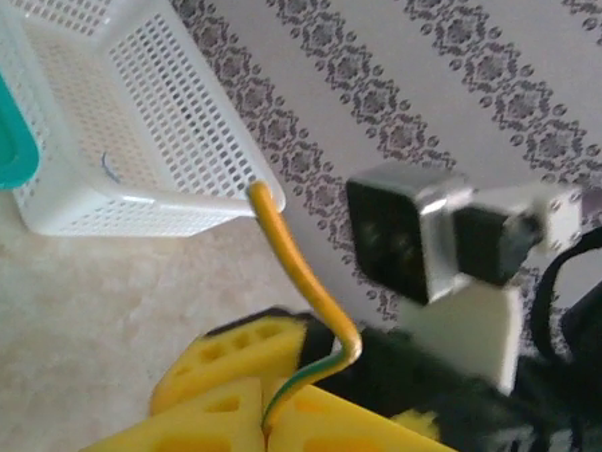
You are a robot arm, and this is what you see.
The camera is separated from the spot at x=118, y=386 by 367 millimeters.
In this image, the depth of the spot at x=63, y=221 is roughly 370 millimeters.
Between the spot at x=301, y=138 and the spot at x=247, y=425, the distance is 693 millimeters.
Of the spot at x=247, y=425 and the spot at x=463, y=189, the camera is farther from the spot at x=463, y=189.
